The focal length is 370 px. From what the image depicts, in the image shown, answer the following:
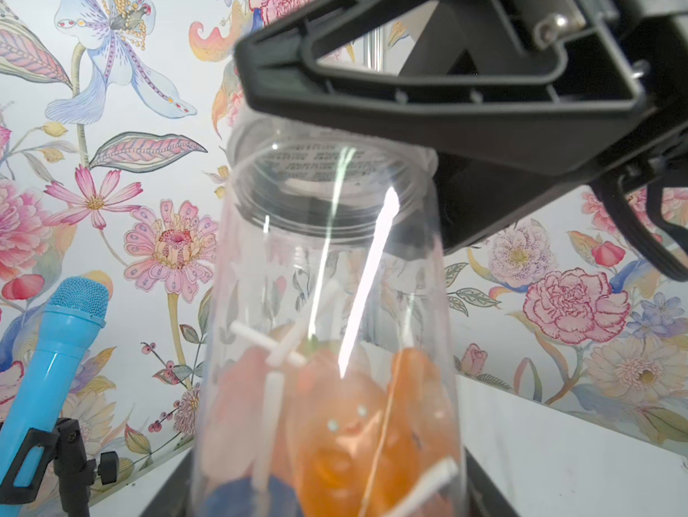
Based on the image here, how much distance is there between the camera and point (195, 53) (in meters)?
0.547

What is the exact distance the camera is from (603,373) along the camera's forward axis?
2.225 ft

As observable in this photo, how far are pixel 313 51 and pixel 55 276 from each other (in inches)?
20.35

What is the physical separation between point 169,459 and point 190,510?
578mm

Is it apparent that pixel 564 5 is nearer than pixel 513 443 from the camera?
Yes

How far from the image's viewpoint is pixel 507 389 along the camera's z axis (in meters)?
0.790

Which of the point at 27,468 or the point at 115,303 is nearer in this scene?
the point at 27,468

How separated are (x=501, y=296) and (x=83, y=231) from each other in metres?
0.722

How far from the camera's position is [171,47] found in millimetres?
521

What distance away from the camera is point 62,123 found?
0.433 meters

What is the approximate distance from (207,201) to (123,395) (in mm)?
291

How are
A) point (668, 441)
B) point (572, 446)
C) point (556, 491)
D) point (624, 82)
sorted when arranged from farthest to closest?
point (668, 441) > point (572, 446) > point (556, 491) > point (624, 82)

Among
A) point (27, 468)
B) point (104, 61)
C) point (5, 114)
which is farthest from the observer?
point (104, 61)

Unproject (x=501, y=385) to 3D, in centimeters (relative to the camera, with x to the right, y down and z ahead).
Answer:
(32.2, 24.4, 79.8)

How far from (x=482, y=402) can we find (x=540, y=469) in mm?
148

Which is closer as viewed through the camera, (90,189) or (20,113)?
(20,113)

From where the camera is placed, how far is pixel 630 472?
1.752ft

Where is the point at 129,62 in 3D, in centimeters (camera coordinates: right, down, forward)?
(-28.8, -24.6, 48.2)

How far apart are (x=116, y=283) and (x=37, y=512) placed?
0.274 meters

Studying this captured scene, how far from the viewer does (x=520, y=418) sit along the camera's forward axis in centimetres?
64.1

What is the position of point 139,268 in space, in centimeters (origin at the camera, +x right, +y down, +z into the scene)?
(-29.3, 1.3, 52.4)

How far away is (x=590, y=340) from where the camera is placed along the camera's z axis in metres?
0.682

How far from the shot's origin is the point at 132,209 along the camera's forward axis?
50.6cm
